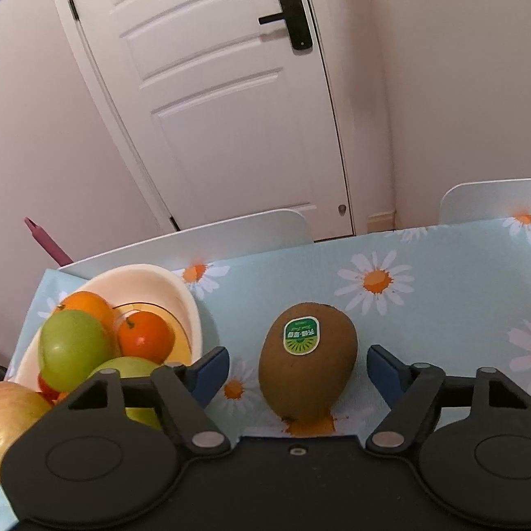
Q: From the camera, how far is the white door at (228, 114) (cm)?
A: 92.6 centimeters
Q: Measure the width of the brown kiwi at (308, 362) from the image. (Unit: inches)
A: 1.8 inches
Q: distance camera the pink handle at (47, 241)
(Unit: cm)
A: 33.7 centimeters
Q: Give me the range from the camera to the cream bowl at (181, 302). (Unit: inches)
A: 7.3 inches
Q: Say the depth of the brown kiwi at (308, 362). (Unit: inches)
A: 5.4 inches
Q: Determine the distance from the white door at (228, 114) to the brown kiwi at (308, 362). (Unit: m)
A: 1.031 meters
